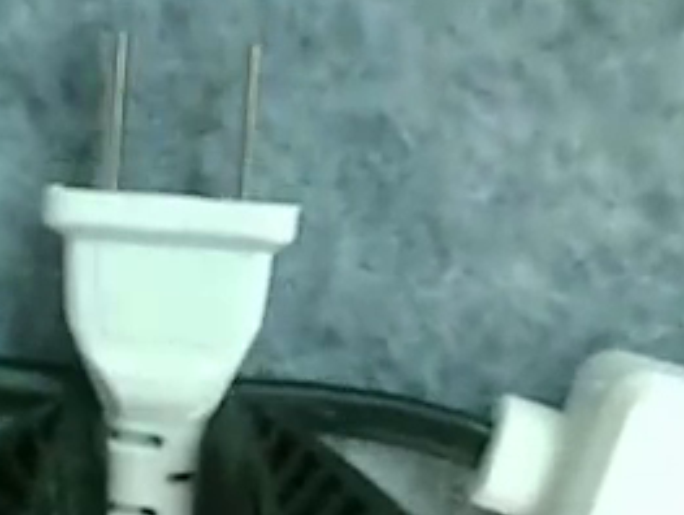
### Camera-to-white two-prong plug located at [165, 271] range (centimetres)? Reply in plain English.
The white two-prong plug located at [165, 271] sits 10.5 cm from the camera.

### Is it more than 6.5 cm from the camera to pixel [219, 511]? Write 1 for yes and 0 for no.
1

### Depth of pixel [185, 40] from the viewer (centimetres)? Reply in plain English.
Pixel [185, 40] sits 11.6 cm from the camera.

### Tell me the distance from the viewpoint to pixel [615, 154]. Measure in centimetres. Reply in plain English.
The distance between the lens and pixel [615, 154] is 12.5 cm.

